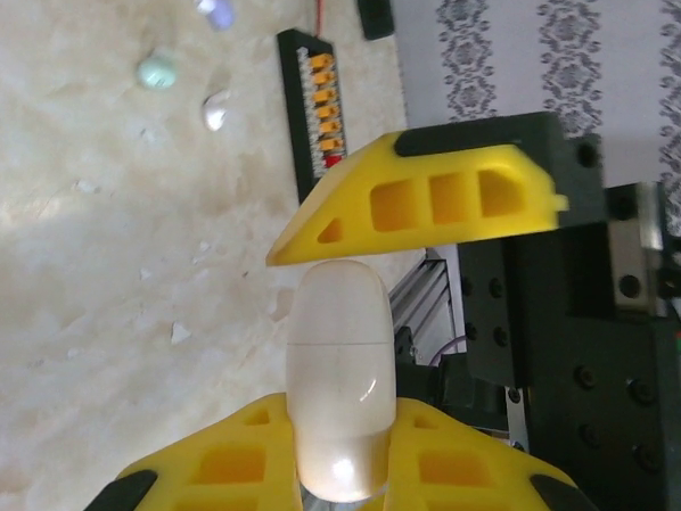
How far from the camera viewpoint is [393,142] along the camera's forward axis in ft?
0.315

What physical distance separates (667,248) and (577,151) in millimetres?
40

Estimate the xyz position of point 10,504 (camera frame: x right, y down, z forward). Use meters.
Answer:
(-0.139, 0.105, 0.185)

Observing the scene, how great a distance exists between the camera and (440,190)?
0.329 ft

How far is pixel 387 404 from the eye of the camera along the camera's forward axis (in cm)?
7.7

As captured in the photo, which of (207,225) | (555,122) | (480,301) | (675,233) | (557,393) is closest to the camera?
(555,122)

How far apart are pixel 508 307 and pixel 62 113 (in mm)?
216

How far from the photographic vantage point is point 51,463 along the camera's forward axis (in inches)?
7.86

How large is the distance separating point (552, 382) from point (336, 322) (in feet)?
0.285

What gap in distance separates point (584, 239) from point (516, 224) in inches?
1.80

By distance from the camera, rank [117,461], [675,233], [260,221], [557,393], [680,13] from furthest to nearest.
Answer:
[675,233], [680,13], [260,221], [117,461], [557,393]

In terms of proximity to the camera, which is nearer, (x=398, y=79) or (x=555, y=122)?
(x=555, y=122)

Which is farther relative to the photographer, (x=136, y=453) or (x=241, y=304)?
(x=241, y=304)

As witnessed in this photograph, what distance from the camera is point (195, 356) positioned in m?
0.277

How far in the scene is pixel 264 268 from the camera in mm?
341

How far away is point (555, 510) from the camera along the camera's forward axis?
0.181 ft

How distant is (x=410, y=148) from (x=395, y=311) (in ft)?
1.683

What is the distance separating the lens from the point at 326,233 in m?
0.099

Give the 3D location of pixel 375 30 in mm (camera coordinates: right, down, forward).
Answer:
(39, -254, 507)

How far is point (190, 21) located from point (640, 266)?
0.938 feet

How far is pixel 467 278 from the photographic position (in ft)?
0.521

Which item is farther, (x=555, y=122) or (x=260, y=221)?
(x=260, y=221)

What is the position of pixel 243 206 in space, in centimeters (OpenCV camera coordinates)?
(-7.0, -3.5, 32.1)
